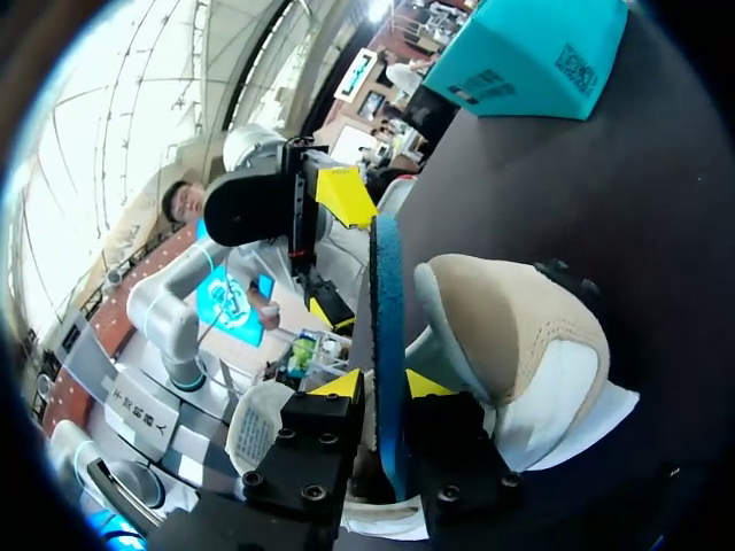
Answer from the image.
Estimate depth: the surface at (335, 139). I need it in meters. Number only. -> 5.96
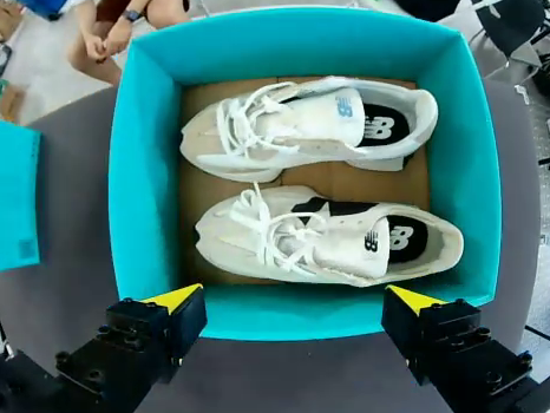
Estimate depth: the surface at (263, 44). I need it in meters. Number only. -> 0.24
